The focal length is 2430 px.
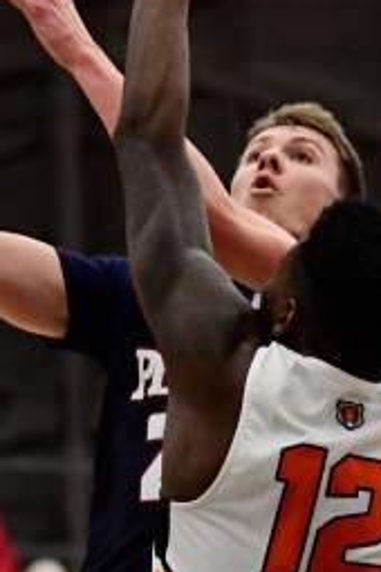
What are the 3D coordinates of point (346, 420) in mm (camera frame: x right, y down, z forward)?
(281, 242, 4365)

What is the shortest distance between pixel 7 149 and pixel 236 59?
7.01 ft

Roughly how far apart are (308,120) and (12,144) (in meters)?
15.0

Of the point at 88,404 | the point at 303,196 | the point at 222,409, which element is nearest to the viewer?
the point at 222,409

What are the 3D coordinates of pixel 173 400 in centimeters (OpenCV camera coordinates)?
(-3, 21, 438)

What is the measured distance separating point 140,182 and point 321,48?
16861mm

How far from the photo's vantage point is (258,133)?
19.0 ft

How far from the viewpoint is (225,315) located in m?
4.36

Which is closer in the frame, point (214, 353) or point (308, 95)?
point (214, 353)

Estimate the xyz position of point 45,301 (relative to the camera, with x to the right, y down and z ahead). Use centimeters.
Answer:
(-33, 4, 555)

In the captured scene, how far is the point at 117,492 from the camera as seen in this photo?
5.47m

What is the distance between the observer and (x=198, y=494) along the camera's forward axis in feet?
14.2

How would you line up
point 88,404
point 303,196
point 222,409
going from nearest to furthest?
point 222,409 → point 303,196 → point 88,404

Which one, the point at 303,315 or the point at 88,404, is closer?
the point at 303,315

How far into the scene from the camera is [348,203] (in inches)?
173

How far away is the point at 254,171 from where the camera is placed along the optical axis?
18.6ft

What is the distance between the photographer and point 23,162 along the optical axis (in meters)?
20.7

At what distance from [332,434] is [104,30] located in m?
16.5

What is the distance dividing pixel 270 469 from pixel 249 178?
1495mm

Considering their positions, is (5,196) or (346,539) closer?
(346,539)

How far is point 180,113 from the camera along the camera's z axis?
4.57 m

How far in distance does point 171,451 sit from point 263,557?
0.26 metres

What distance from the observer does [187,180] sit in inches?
179
